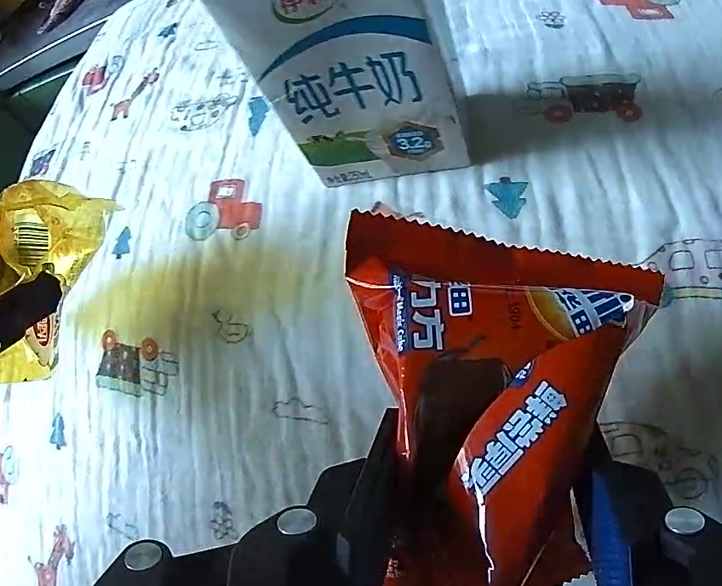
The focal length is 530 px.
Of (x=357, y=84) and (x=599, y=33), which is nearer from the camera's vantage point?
(x=357, y=84)

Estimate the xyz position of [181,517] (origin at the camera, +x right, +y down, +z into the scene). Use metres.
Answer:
(-0.075, 0.087, 0.187)

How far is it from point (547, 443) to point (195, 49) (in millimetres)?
332

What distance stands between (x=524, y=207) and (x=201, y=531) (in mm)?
175

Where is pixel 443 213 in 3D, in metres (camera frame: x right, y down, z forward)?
(0.031, -0.030, 0.196)

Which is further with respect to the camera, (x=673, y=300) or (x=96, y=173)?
(x=96, y=173)

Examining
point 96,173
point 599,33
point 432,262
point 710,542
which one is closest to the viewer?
point 710,542

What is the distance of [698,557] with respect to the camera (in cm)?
5.6

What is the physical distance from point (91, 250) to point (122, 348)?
6.0 centimetres

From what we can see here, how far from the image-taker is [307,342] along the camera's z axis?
0.641 ft

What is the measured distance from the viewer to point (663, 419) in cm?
13.9

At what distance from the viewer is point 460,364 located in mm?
100

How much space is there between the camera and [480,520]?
0.274ft

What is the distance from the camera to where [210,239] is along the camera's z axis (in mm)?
234

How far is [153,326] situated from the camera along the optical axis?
0.227 metres

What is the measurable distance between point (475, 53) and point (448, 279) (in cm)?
16.4

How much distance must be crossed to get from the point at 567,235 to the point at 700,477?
9.6cm

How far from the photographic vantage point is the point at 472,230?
0.619ft

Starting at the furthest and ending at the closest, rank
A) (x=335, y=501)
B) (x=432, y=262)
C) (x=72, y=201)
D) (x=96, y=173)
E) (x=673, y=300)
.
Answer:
1. (x=96, y=173)
2. (x=72, y=201)
3. (x=673, y=300)
4. (x=432, y=262)
5. (x=335, y=501)

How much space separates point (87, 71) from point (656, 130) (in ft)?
1.351

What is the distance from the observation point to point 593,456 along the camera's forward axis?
0.089 metres

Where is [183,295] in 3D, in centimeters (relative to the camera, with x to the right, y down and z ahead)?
(-8.1, 0.1, 22.7)

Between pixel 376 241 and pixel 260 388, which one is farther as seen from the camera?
pixel 260 388
